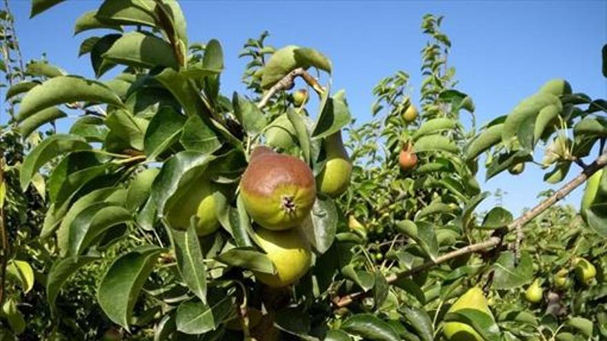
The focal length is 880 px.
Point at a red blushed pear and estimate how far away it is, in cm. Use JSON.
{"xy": [277, 189], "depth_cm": 74.0}
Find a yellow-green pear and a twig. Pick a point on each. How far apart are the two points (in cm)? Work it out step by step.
Yellow-green pear: pixel (335, 167), depth ≈ 83.3 cm
Twig: pixel (290, 84), depth ≈ 84.0 cm
Gap across the image ≈ 9.1 cm
Depth gap = 84.0 − 83.3 = 0.7 cm
Total distance = √(gap across the image² + depth gap²) = √(9.1² + 0.7²) = 9.1 cm
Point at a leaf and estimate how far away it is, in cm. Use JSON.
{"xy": [63, 96], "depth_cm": 81.1}
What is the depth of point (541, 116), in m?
0.887
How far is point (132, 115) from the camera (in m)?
0.809
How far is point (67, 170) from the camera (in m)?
0.831
